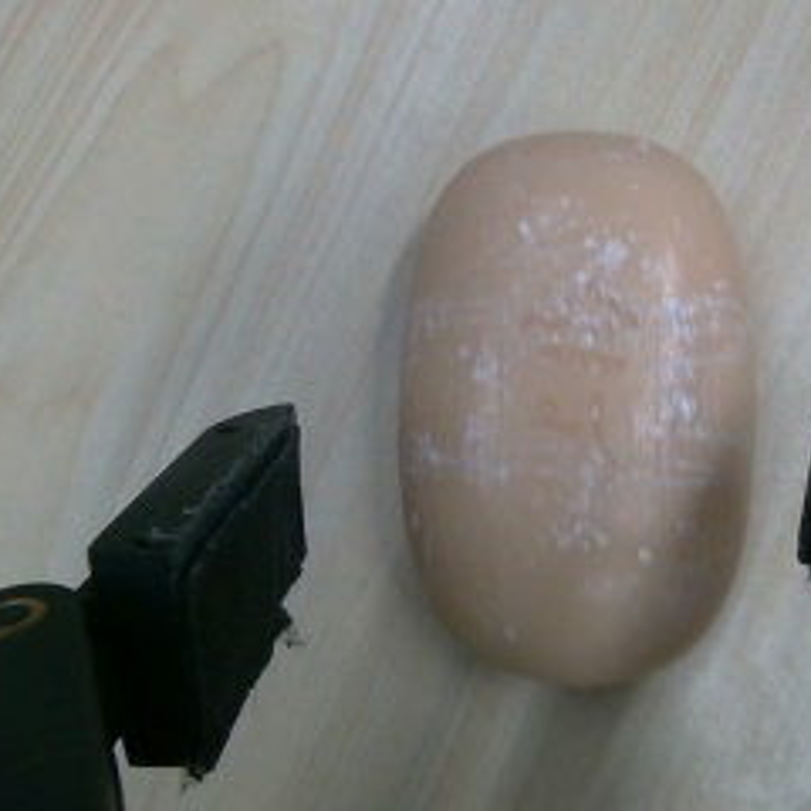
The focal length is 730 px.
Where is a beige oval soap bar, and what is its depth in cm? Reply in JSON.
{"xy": [576, 366], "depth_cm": 11.3}
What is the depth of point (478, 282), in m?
0.118
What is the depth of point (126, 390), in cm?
14.3
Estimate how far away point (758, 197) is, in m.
0.140
